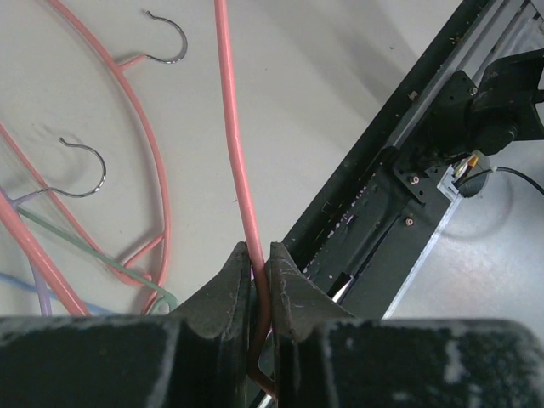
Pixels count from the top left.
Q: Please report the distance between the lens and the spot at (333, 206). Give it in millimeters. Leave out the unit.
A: 441
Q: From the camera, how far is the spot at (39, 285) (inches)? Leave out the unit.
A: 12.6
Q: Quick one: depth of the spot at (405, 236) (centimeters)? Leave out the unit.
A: 46.6
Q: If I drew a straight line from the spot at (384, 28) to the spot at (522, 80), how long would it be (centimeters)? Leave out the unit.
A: 18.9
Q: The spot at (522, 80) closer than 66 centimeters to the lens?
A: Yep
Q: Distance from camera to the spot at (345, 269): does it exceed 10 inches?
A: Yep
